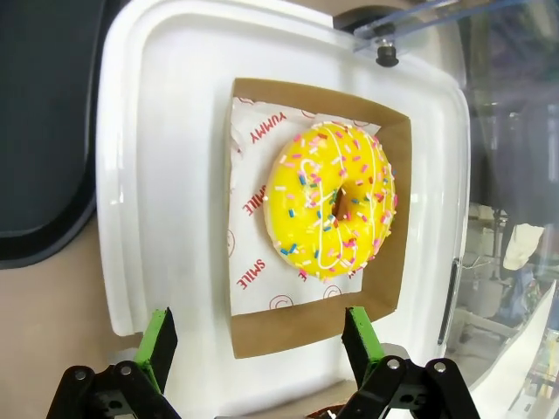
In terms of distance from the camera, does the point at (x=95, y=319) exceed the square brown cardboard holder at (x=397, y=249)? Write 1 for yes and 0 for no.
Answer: 0
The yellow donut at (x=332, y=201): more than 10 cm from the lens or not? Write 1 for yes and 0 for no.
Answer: 1
